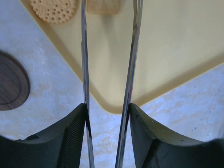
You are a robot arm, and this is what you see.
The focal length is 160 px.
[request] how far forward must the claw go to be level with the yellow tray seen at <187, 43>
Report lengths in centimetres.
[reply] 9.3 cm.
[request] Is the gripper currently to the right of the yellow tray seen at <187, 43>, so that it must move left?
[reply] No.
